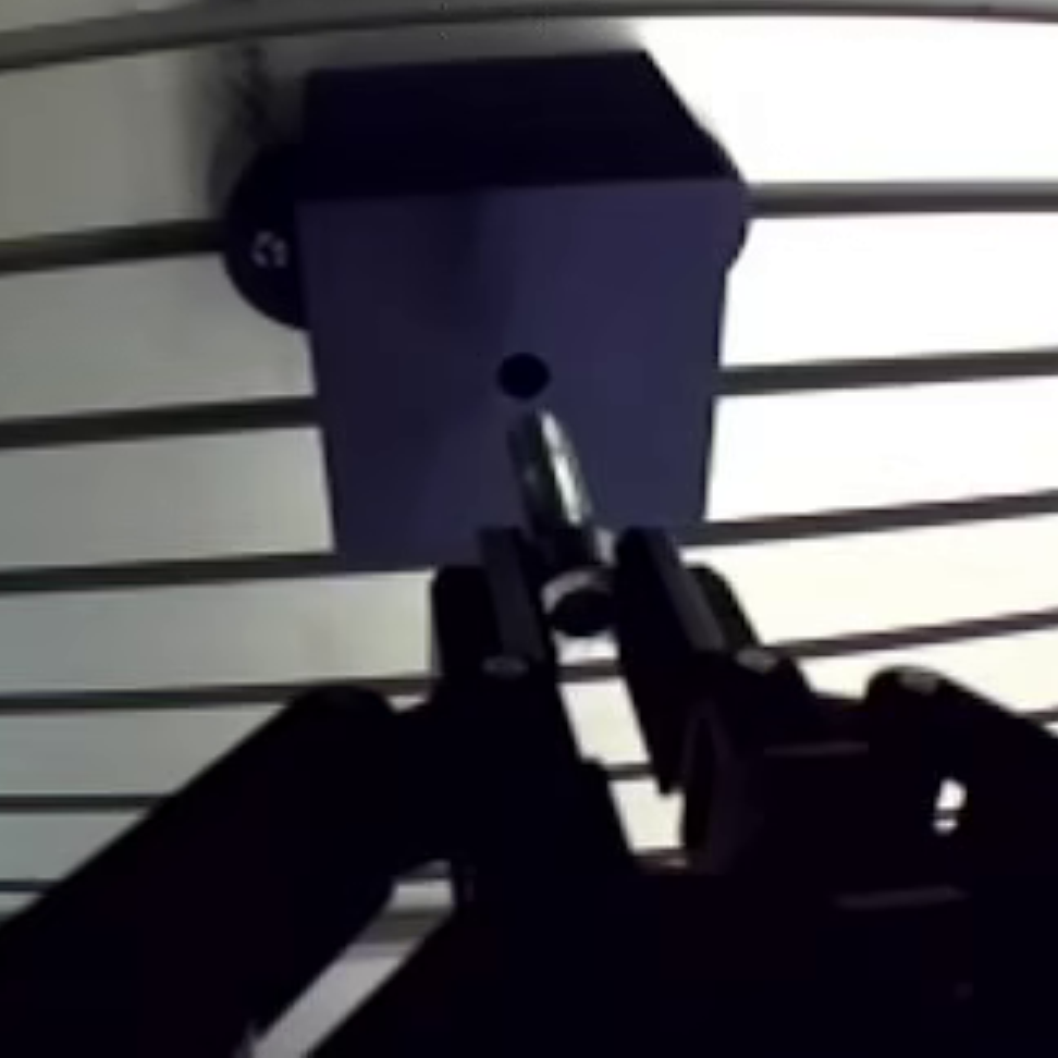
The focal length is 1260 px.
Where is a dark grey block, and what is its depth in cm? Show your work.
Pixel: (511, 223)
Edges: (311, 321), (719, 296)
Apparent span = sqrt((719 - 311)^2 + (321 - 296)^2) = 409 px
Real span: about 7.2 cm
Distance from the camera = focal length * real span / apparent span = 1260 * 7.2 / 409 = 22.2 cm
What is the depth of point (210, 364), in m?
0.304
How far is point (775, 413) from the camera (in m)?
0.314
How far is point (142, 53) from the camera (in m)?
0.258
